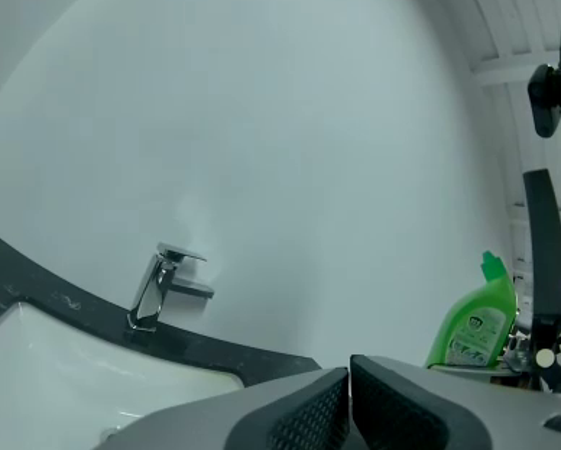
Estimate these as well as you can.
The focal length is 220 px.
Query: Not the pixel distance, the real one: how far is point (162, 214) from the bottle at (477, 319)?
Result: 56.6cm
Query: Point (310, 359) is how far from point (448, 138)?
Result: 118.2cm
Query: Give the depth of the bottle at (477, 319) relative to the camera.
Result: 17.2cm
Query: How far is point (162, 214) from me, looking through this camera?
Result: 45.8cm
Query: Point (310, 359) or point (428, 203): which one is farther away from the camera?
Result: point (428, 203)
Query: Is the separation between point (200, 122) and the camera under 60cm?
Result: yep
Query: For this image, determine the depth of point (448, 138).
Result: 85.7cm
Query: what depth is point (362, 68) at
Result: 60.4cm
